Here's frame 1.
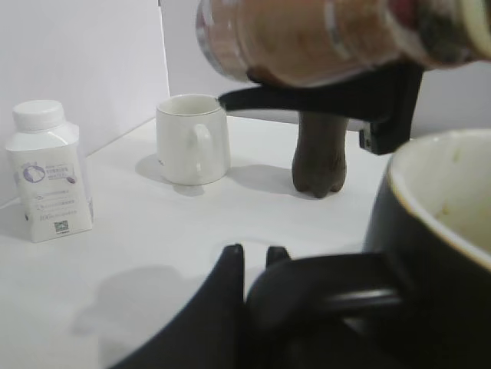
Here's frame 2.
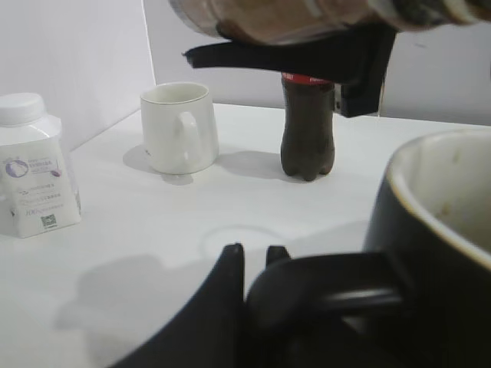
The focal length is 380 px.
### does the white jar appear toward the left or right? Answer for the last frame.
left

